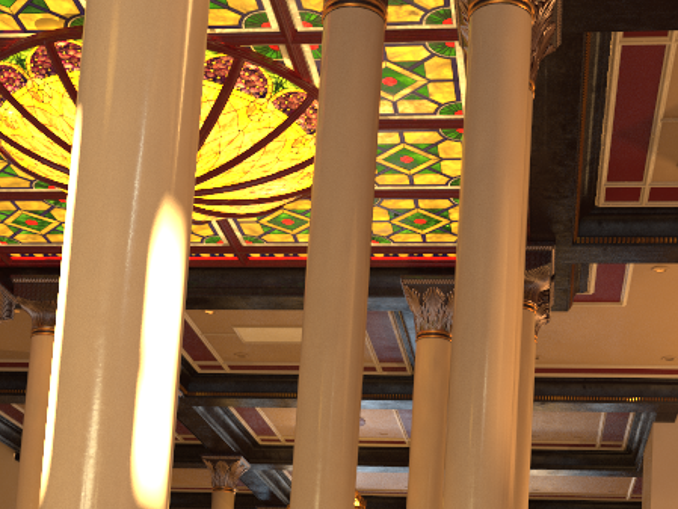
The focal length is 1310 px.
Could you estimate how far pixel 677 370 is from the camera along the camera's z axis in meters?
16.4

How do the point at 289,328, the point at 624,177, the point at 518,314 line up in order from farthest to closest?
the point at 289,328
the point at 624,177
the point at 518,314

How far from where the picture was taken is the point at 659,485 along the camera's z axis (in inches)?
677

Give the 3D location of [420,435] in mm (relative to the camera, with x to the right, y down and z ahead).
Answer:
(791, 1706, 12689)

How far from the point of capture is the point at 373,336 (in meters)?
15.9

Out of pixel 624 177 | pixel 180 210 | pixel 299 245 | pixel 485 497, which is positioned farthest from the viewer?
pixel 299 245

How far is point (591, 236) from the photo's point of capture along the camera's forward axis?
40.1ft

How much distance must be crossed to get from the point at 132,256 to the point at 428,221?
9.04 metres

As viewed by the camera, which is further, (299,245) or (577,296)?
(577,296)

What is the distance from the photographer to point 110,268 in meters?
3.71

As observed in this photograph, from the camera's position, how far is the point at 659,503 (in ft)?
56.1

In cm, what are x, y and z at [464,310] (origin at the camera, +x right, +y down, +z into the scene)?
(67, 29, 717)

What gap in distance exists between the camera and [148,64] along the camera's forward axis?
3.94 m

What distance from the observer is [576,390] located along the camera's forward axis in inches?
665

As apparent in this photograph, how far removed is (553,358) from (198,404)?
4.89 meters

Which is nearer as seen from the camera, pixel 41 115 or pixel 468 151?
pixel 468 151

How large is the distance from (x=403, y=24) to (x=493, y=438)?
3.74 m

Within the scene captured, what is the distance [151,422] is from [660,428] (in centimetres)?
1481

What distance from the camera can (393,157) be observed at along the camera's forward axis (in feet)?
37.8

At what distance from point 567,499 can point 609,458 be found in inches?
145

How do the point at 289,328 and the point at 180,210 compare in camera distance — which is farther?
the point at 289,328

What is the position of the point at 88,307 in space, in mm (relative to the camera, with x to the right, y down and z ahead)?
(-681, 147, 3683)

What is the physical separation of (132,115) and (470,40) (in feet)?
13.9
